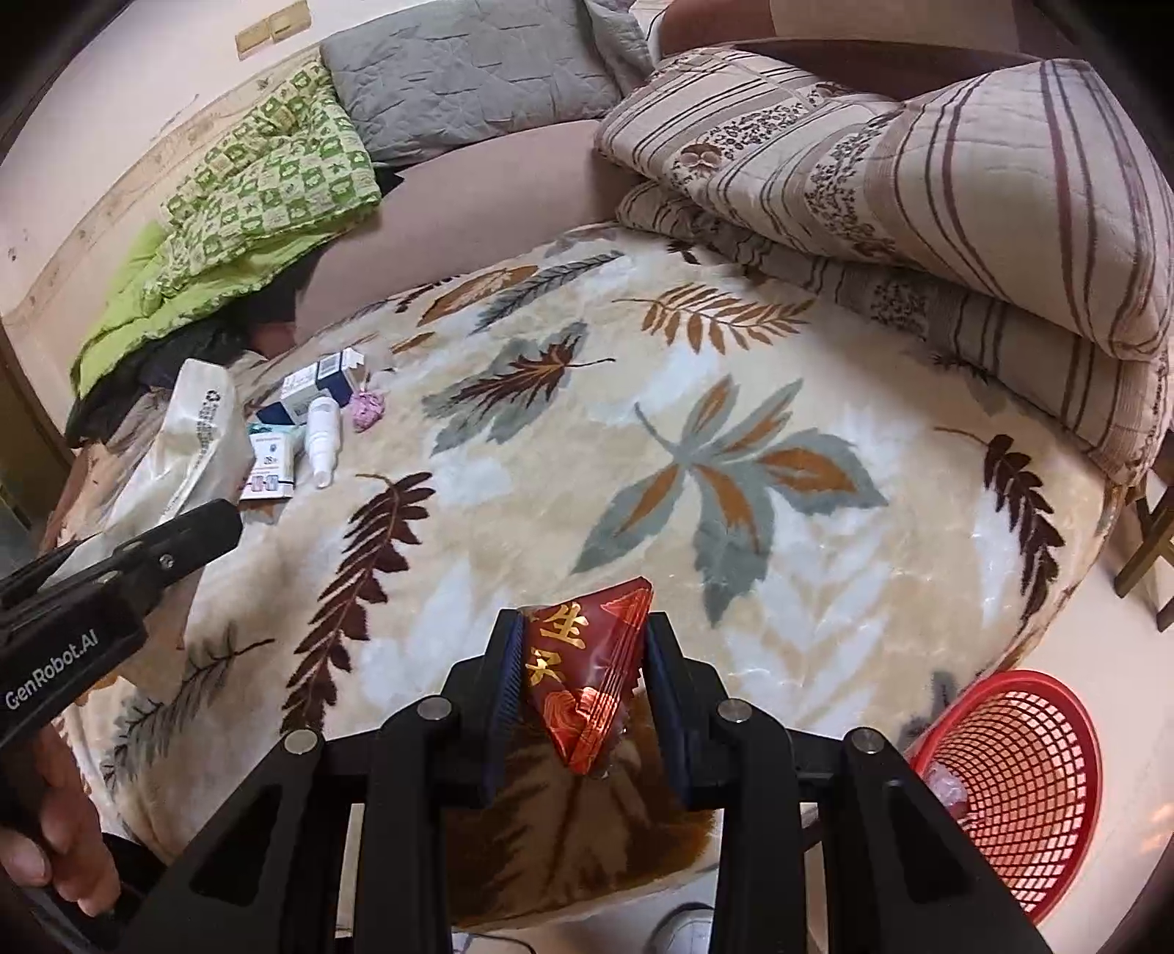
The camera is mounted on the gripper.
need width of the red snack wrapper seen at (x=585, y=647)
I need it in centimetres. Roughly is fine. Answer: The width of the red snack wrapper seen at (x=585, y=647) is 3 centimetres.
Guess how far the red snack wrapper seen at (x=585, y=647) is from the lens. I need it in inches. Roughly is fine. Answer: The red snack wrapper seen at (x=585, y=647) lies at roughly 4 inches from the camera.
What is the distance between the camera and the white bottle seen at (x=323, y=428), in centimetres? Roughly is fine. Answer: Looking through the camera, the white bottle seen at (x=323, y=428) is about 30 centimetres away.
